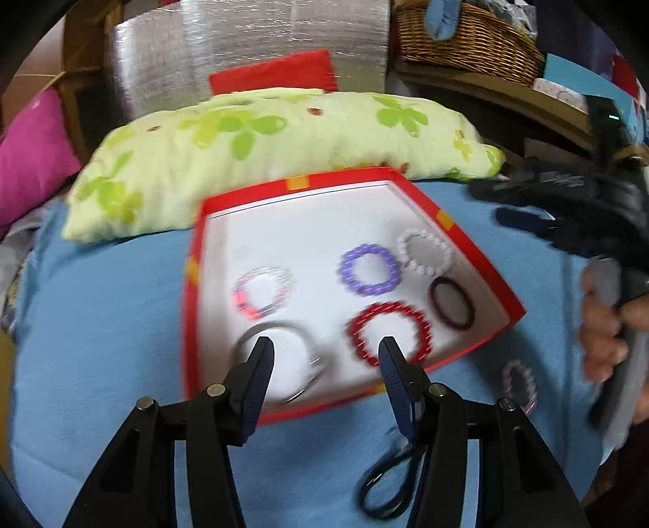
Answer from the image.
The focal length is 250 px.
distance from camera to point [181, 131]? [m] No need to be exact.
0.25 m

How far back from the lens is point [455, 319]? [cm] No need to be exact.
19 cm

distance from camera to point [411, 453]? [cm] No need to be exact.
12 cm

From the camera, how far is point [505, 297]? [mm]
183 mm

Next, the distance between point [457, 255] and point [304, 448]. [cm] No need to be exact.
23 cm

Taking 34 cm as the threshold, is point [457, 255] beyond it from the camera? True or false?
false

